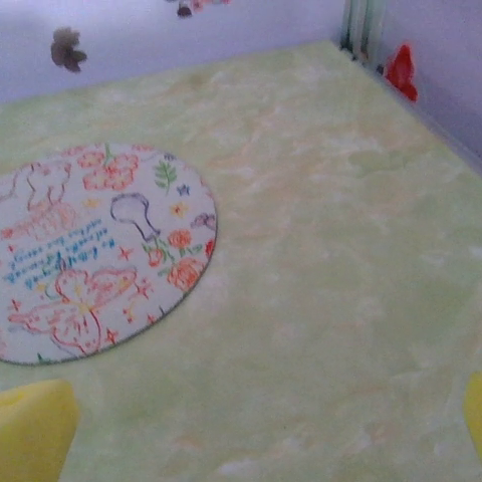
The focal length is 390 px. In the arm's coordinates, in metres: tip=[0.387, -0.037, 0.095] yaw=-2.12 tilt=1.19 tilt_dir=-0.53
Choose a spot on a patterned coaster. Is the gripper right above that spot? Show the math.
Patterned coaster: at (83, 246)
Going straight down, the gripper lands at: (280, 478)
Offset right in the image ~ -0.116 m
Offset up in the image ~ 0.126 m
Image right, in the arm's axes = (cos(yaw), sin(yaw)) = (cos(-2.12), sin(-2.12)) = (-0.522, -0.853)
Image up, in the arm's axes = (-sin(yaw), cos(yaw)) = (0.853, -0.522)
Move = offset right * image right + offset up * image up = -0.116 * (-0.522, -0.853) + 0.126 * (0.853, -0.522) = (0.168, 0.033) m
New position = tip + move = (0.387, -0.037) + (0.168, 0.033) = (0.555, -0.004) m
Distance to move = sqrt(0.168**2 + 0.033**2) = 0.171 m
Lined up (within 0.02 m)? 0.171 >= 0.02, so no
